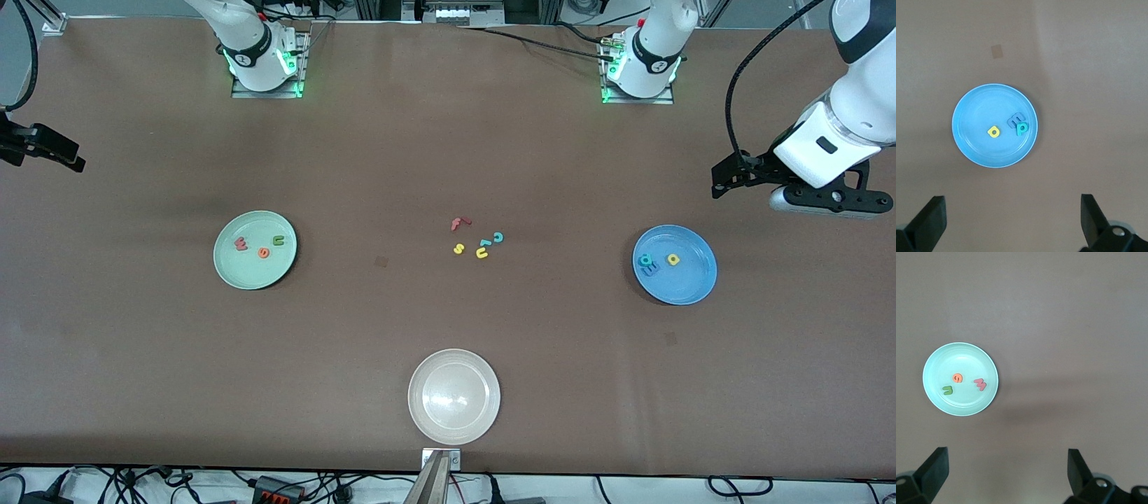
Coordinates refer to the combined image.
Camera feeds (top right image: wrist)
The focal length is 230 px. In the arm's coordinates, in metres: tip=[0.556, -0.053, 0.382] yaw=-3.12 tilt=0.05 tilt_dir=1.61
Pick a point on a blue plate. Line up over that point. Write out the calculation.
Blue plate: at (970, 104)
Spot straight below the gripper: (1024, 117)
Gap right in the image ≈ -0.125 m
Gap up in the image ≈ 0.033 m
Image right, in the arm's axes = (cos(yaw), sin(yaw)) = (cos(-3.12), sin(-3.12)) = (-1.000, -0.022)
Image up, in the arm's axes = (-sin(yaw), cos(yaw)) = (0.022, -1.000)
Move = gap right × image right + gap up × image up = -0.125 × (-1.000, -0.022) + 0.033 × (0.022, -1.000) = (0.126, -0.030) m
New position = tip + move = (0.556, -0.053) + (0.126, -0.030) = (0.682, -0.083) m
Length of the move = √(0.126² + (-0.030)²) = 0.130 m
Already lined up (within 0.02 m)? 0.130 ≥ 0.02, so no
